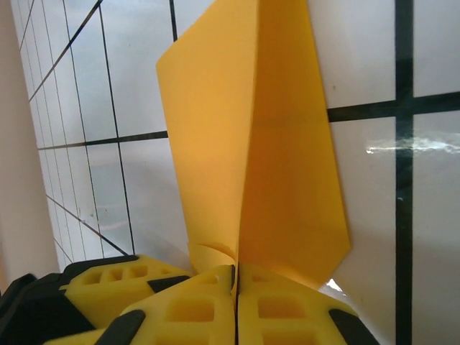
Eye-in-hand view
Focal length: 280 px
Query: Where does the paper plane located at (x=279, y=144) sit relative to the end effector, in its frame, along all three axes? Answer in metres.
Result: Right by 0.014 metres, up by 0.040 metres, forward by 0.020 metres.
